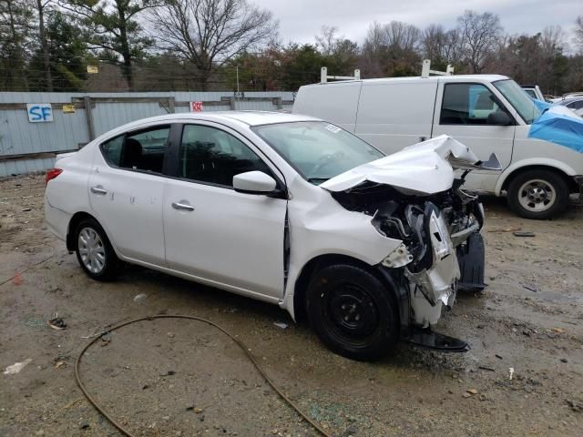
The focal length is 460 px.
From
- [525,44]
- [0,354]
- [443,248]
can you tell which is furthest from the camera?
[525,44]

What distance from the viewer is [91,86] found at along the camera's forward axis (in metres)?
22.0

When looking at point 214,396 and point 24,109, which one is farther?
point 24,109

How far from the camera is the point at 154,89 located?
25359 millimetres

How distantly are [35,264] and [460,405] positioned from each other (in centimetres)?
497

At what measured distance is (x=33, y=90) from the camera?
17.2 m

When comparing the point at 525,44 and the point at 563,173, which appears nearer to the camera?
the point at 563,173

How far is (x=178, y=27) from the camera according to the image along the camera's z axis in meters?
35.8

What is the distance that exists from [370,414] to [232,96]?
1624 cm

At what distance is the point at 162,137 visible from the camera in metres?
4.17

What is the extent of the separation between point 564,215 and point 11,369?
735 cm

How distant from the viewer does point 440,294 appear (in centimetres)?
294

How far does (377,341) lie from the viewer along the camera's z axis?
3.11 metres

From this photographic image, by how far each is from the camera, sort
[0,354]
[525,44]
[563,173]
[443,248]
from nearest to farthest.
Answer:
[443,248], [0,354], [563,173], [525,44]

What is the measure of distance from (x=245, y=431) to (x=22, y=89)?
723 inches

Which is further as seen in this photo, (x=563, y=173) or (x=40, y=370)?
(x=563, y=173)

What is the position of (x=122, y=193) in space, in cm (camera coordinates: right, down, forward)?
(-158, -23, 430)

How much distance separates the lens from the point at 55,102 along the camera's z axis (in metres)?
12.9

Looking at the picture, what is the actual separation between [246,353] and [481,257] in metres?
2.26

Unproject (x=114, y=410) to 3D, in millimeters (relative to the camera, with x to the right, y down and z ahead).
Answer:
(-1102, 1192, 2859)

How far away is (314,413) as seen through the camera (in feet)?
9.07

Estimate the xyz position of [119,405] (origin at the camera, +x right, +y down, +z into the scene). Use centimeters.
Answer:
(-108, 118, 290)

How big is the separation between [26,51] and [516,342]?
74.3 ft
